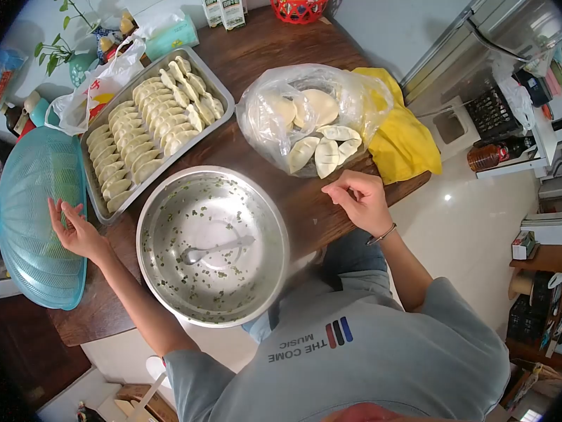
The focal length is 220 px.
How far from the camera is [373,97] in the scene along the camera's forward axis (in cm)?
27.8

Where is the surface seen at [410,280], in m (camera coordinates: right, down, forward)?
(0.223, 0.123, 0.313)

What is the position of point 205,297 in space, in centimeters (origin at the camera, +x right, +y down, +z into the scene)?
(-12.7, 14.4, 32.4)

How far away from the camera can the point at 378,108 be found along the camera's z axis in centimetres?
29.1

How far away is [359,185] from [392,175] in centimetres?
10.5

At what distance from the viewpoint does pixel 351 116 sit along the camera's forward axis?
33.6cm

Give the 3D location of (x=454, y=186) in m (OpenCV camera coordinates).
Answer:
(1.176, -0.157, 1.109)

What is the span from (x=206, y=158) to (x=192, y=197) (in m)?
0.077

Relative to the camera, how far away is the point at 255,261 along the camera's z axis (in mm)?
351

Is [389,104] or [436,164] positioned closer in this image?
[389,104]

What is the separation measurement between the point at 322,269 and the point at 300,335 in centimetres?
25.8

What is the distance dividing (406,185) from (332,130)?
0.179m

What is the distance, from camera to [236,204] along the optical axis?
35.4cm

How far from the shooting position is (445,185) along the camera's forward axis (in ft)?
3.586

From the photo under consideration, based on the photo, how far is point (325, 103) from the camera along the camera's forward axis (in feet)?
1.141

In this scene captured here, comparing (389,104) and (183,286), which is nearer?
(389,104)

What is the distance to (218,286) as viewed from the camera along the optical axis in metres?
0.347

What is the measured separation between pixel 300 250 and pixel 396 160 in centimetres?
24.2

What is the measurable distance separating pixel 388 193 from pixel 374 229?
9.5 cm

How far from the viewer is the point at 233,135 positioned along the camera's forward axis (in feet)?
1.184
